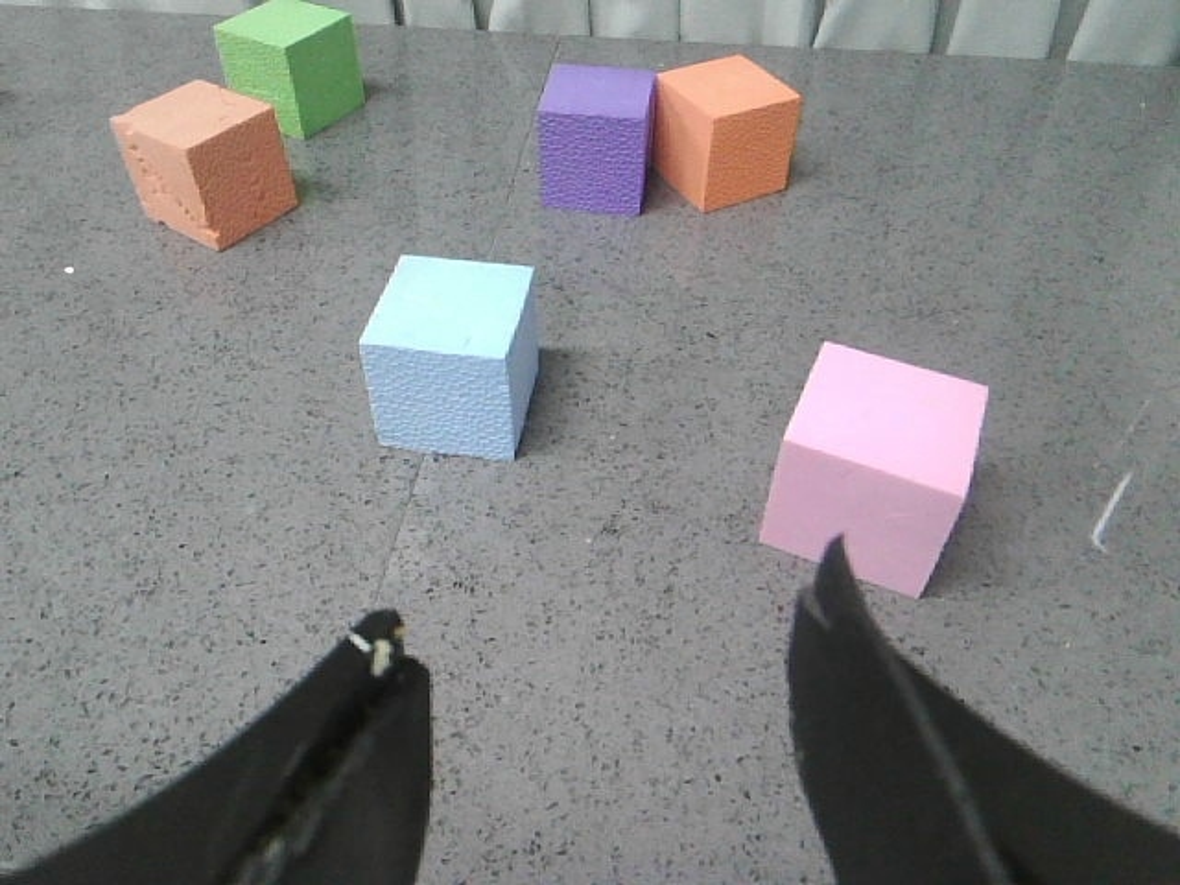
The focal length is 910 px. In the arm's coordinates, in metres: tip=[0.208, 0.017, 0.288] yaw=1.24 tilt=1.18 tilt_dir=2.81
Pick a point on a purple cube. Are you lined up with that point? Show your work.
Purple cube: at (596, 109)
Going straight down, the gripper lands: below the picture
Error right in the picture: about 0.002 m
Error up in the picture: about 0.414 m
Picture right, in the arm's axes = (cos(yaw), sin(yaw)) = (cos(1.24), sin(1.24)) = (0.325, 0.946)
Picture up, in the arm's axes = (-sin(yaw), cos(yaw)) = (-0.946, 0.325)
Move = error right * picture right + error up * picture up = 0.002 * (0.325, 0.946) + 0.414 * (-0.946, 0.325) = (-0.391, 0.136) m
New position = tip + move = (0.208, 0.017) + (-0.391, 0.136) = (-0.183, 0.153) m
Length of the move = sqrt((-0.391)^2 + 0.136^2) = 0.414 m
Lined up (within 0.02 m)? 0.414 >= 0.02, so no
